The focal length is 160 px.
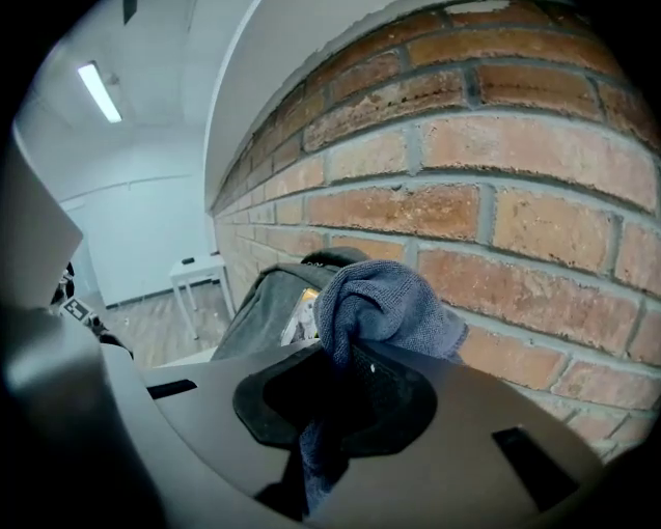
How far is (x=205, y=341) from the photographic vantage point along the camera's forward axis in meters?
1.39

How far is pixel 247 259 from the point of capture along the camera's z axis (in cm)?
64.2

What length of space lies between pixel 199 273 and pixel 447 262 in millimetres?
1951

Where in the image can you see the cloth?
(379, 306)

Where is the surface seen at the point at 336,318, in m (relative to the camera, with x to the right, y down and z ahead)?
(0.004, 0.035, 0.097)

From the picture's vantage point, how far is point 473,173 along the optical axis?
8.3 cm

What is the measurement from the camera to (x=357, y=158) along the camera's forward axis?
159 mm

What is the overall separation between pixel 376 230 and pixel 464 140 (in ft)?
0.39

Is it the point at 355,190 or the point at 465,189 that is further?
the point at 355,190

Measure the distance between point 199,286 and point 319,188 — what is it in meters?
3.59

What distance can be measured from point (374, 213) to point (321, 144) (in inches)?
5.40

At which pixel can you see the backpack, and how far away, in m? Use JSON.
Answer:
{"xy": [272, 302], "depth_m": 0.206}

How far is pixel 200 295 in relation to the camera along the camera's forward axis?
2339 mm

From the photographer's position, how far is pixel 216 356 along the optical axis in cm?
20.5

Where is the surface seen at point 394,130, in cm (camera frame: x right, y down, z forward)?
(6.2, -13.3, 11.9)

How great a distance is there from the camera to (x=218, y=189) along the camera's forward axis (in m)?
0.99

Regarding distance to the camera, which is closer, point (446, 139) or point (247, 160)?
point (446, 139)

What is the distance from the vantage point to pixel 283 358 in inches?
2.94

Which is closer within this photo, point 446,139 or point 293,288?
point 446,139
